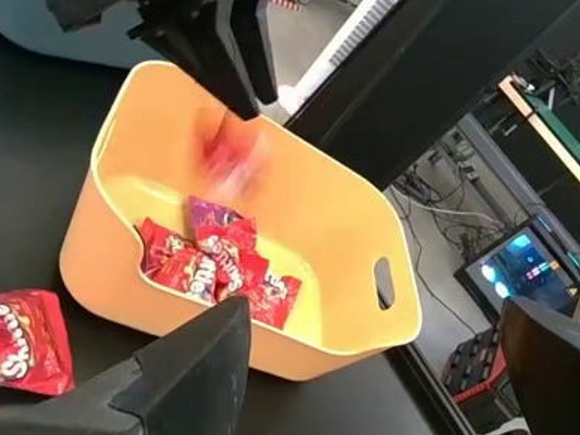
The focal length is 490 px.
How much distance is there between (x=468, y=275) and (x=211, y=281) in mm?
2599

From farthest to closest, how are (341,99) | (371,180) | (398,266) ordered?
1. (371,180)
2. (341,99)
3. (398,266)

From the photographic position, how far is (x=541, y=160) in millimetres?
2808

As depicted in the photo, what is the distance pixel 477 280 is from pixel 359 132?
1.563 metres

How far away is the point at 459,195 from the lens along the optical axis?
3.132 meters

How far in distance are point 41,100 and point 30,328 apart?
0.790ft

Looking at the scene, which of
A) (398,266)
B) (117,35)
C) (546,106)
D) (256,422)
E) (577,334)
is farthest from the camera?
(546,106)

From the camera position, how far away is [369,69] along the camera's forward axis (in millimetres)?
1483

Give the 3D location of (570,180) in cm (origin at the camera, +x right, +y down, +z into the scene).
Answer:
(166.6, -22.2, 276.3)

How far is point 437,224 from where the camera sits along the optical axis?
9.785ft

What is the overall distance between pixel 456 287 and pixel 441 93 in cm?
139.5

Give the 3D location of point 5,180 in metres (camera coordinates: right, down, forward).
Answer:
(-0.215, -0.028, 0.387)

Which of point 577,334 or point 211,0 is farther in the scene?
point 211,0

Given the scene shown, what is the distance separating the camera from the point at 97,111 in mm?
496

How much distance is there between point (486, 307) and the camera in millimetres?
2643

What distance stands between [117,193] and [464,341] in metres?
2.234

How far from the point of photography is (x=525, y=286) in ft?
8.436

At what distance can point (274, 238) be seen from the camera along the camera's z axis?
517 millimetres

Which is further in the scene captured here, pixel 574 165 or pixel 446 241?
pixel 446 241

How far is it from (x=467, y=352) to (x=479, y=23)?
1.330 m

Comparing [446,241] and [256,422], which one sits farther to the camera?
[446,241]

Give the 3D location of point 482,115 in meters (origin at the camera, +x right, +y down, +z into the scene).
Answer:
(1.180, -0.621, 2.914)

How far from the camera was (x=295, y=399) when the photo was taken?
420 mm
